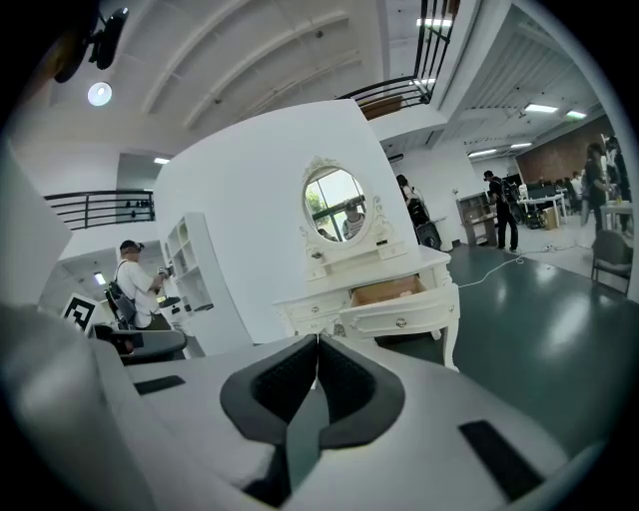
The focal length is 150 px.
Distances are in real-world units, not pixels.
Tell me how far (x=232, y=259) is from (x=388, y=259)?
1.490m

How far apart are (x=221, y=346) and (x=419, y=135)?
4.442m

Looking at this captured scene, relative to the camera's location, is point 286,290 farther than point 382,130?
No

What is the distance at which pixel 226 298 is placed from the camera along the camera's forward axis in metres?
1.551

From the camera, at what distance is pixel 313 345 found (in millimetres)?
100

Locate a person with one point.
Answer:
[132, 286]

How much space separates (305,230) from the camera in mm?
1127

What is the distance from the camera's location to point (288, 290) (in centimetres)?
130.9

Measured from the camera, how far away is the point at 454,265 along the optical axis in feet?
6.934

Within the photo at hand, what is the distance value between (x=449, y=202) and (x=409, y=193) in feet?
5.209

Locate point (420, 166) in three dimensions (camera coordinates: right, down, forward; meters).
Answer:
(2.370, -2.156, 2.830)

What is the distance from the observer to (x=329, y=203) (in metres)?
1.072

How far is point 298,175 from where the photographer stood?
3.526ft

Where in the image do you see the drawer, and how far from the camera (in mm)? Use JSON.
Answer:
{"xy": [401, 301], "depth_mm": 422}

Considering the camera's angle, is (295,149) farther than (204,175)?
No

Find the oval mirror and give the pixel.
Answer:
[333, 205]

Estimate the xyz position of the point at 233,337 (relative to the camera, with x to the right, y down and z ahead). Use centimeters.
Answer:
(-99.1, 91.7, 146.1)

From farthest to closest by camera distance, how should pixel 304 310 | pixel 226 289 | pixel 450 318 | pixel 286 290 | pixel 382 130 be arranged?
pixel 382 130 > pixel 226 289 > pixel 286 290 > pixel 304 310 > pixel 450 318

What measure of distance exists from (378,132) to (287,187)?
217.1 cm

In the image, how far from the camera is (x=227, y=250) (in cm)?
147.7
